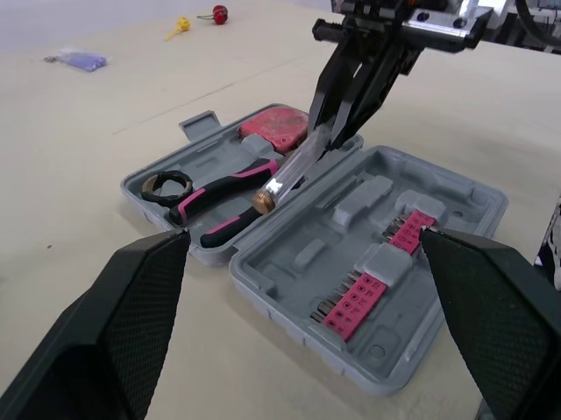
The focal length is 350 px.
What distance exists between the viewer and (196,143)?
321 millimetres

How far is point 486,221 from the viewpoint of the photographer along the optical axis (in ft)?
0.78

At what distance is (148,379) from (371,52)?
0.729ft

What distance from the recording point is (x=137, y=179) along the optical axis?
285 mm

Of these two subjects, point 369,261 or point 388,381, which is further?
point 369,261

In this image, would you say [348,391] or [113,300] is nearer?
[113,300]

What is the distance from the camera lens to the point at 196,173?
11.51 inches

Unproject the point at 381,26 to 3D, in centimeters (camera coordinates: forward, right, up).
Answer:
(19.8, 5.9, 10.6)

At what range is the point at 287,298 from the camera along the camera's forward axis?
0.20 m

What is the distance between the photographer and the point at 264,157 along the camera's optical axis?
31.0 centimetres

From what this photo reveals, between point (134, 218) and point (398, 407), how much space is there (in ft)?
0.70

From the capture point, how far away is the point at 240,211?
0.838 ft

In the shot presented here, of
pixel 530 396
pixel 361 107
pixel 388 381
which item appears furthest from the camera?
pixel 361 107

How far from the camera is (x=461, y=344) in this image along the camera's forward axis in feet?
0.27

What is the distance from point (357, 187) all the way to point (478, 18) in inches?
5.31

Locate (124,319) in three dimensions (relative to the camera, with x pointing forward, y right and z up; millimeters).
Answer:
(62, -28, -20)

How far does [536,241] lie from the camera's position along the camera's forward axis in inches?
9.20

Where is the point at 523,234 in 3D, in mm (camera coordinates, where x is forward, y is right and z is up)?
(240, 171, -17)

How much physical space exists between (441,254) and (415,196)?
0.18m

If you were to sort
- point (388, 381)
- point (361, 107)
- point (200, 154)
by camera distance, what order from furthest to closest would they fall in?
point (200, 154)
point (361, 107)
point (388, 381)

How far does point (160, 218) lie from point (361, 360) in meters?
0.17

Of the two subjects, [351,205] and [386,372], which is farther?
[351,205]

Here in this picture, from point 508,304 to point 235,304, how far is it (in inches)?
6.40
